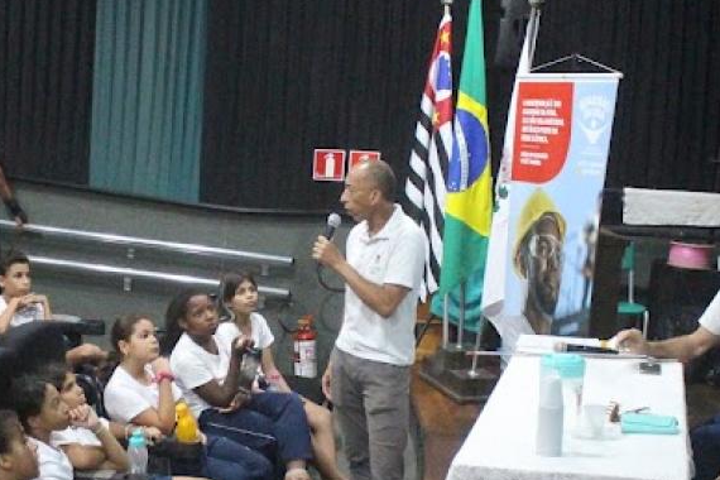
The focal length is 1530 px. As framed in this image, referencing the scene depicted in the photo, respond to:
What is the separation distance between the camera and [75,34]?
319 inches

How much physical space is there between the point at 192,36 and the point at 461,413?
2926 millimetres

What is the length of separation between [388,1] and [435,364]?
2.13m

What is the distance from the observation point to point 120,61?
26.4 ft

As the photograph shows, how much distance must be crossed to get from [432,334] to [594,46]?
1.70 metres

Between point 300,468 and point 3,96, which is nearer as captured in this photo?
point 300,468

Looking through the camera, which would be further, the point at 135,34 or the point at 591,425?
the point at 135,34

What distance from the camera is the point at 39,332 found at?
477 centimetres

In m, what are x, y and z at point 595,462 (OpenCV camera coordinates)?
(0.50, 0.47, 3.25)

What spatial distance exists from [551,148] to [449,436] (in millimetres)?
1442

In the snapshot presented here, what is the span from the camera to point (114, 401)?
16.3ft

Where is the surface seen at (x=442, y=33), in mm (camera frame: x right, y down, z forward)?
(376, -945, 7198)

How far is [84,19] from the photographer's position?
8.09 metres

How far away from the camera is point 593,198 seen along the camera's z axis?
6.30 meters

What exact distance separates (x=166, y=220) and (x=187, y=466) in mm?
3391

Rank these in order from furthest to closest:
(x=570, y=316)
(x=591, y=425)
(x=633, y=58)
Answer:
(x=633, y=58) > (x=570, y=316) > (x=591, y=425)

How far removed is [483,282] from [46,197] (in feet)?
8.86

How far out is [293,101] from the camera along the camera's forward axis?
7.97 metres

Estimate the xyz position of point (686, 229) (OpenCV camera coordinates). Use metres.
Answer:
(1.46, -0.04, 7.01)

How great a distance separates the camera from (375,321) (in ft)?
15.6

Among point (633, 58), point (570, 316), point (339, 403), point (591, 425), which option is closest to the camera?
point (591, 425)

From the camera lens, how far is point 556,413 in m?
3.24

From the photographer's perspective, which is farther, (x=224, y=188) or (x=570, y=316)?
(x=224, y=188)
